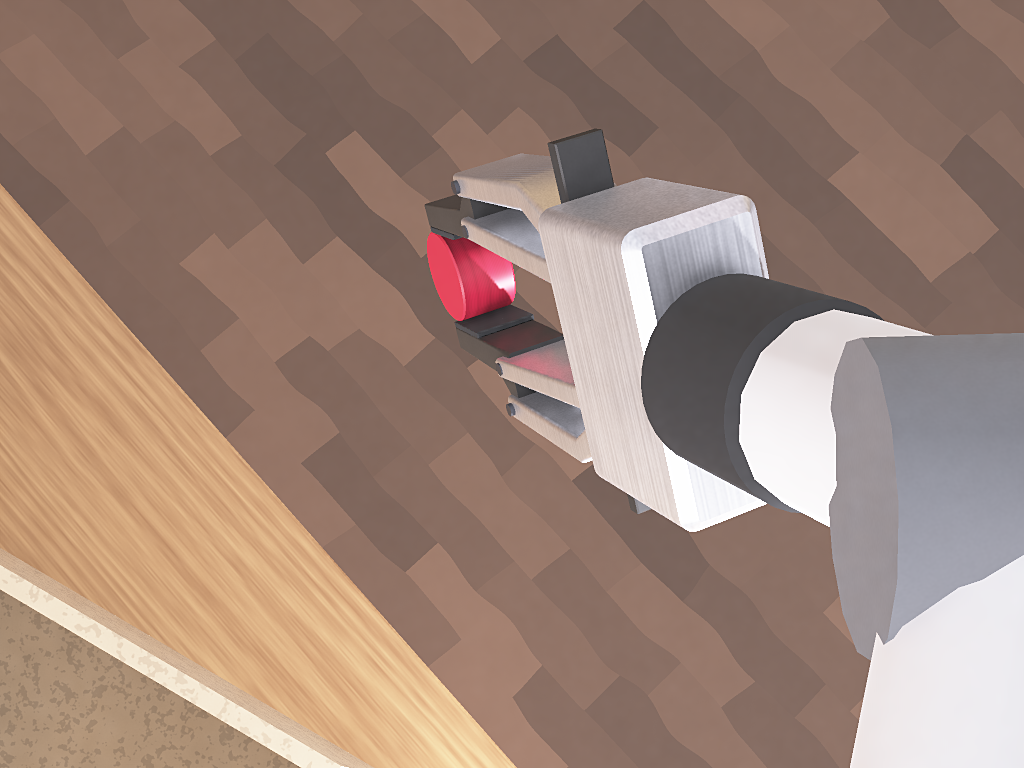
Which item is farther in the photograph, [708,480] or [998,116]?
[998,116]

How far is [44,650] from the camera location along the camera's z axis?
82.9 cm

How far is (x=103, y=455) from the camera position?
860 millimetres

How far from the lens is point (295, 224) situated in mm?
1781

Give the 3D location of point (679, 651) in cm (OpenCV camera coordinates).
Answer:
(17.7, 28.3, 164.8)

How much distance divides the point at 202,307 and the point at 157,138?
216 millimetres

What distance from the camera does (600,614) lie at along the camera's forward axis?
65.34 inches

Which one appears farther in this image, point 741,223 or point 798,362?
point 741,223

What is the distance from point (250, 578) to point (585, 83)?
1107mm

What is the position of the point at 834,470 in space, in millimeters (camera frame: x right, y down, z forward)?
(64, 17, 311)

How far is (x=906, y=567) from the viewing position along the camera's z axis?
262 millimetres

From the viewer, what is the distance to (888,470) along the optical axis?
266mm

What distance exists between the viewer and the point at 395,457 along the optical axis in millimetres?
1707

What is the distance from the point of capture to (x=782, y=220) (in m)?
1.77

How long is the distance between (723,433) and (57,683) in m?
0.57

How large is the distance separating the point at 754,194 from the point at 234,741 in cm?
113.2

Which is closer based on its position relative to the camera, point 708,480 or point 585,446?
point 708,480

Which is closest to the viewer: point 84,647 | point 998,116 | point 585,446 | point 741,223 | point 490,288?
point 741,223

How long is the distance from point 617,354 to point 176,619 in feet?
1.62

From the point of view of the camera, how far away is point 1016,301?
174.6 centimetres

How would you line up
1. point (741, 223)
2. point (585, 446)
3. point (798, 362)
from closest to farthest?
1. point (798, 362)
2. point (741, 223)
3. point (585, 446)

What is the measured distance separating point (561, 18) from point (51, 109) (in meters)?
0.61

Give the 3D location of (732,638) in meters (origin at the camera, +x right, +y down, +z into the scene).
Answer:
(0.234, 0.270, 1.651)
